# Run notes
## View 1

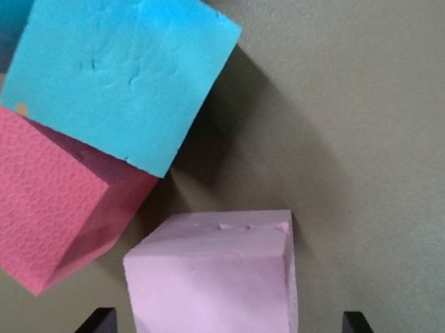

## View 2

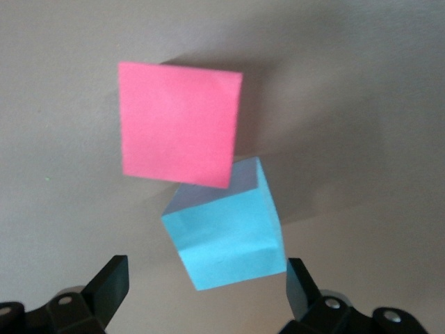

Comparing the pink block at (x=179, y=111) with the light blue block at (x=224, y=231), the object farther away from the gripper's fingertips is the pink block.
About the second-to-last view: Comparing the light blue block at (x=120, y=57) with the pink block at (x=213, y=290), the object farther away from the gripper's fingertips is the light blue block.
